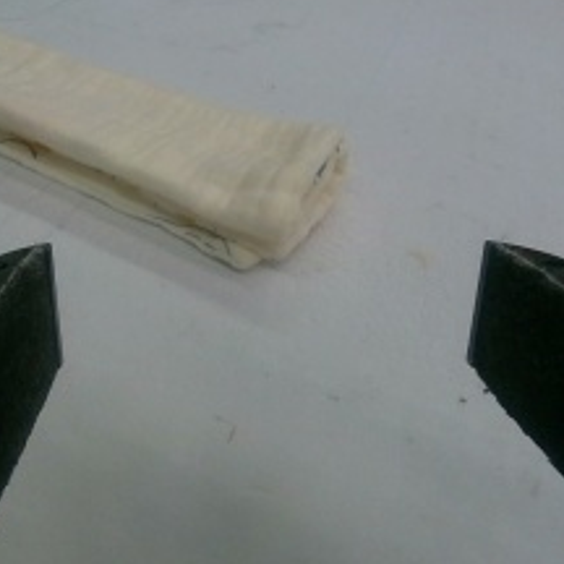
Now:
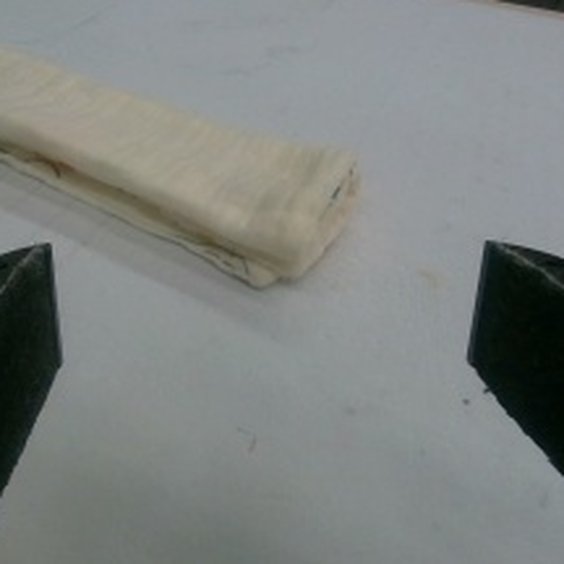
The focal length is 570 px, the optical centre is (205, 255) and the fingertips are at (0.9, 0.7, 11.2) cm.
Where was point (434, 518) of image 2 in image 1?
[421, 509]
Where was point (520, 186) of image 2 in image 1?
[515, 163]
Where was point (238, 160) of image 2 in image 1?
[221, 138]
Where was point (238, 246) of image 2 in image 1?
[220, 227]
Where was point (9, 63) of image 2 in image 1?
out of view
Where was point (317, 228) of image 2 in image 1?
[300, 207]
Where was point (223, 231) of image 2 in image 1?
[203, 211]
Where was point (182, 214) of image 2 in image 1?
[160, 194]
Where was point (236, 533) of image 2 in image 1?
[216, 528]
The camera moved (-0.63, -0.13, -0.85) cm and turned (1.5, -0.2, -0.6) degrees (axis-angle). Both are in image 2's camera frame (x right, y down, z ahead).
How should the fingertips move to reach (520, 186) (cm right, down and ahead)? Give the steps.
In image 1: (515, 163)
Lens distortion: small
Without the rotation = (515, 163) rotated by (-1.5, 0.2, 0.6) degrees = (517, 181)
Disparity in y = 181 − 186 = -5 px, too small to triangulate
Depth by eye ≈ 25.9 cm
Right of the camera ≈ 14.5 cm
Down from the camera ≈ -3.1 cm
Offset = (right, down, depth) − fingertips = (14.5, -3.1, 25.9) − (0.9, 0.7, 11.2) = (13.6, -3.8, 14.7) cm
Between the fingers? no
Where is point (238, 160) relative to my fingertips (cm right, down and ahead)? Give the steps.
In image 1: (221, 138)
Lens distortion: small
Without the rotation = (221, 138) rotated by (-1.5, 0.2, 0.6) degrees = (224, 154)
Disparity in x = 224 − 238 = -14 px
Pixels from centre = 224 − 205 = 19 px
Depth = (focal length × move right − pixels from centre × move ahead) / disparity = (570 × (-0.63) − 19 × (-0.85)) / (-14) = (-359.1 − (-16.15)) / (-14) = -342.95 / (-14) = 24.5 cm
Right of the camera = (x − centre x) × depth / focal length = (238 − 205) × 24.5 / 570 = 1.4 cm
Down from the camera = (y − centre y) × depth / focal length = (160 − 255) × 24.5 / 570 = -4.1 cm
Offset = (right, down, depth) − fingertips = (1.4, -4.1, 24.5) − (0.9, 0.7, 11.2) = (0.5, -4.8, 13.3) cm
Between the fingers? no
